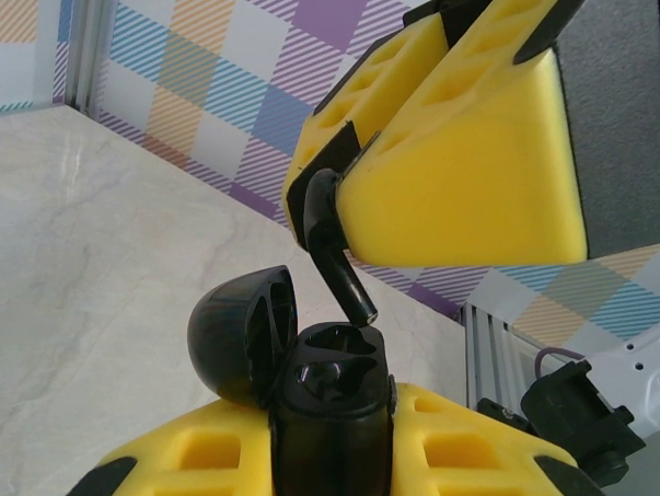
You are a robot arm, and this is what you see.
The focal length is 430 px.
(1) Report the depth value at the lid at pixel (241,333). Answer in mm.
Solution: approx. 68 mm
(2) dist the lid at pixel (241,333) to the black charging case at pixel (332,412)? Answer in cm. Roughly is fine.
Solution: approx. 2 cm
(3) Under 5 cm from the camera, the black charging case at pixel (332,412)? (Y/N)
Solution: N
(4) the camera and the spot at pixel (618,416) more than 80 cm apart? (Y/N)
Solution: N
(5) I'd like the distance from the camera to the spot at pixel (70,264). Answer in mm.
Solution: approx. 424 mm
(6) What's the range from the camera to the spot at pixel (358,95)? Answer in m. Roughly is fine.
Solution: approx. 0.10 m
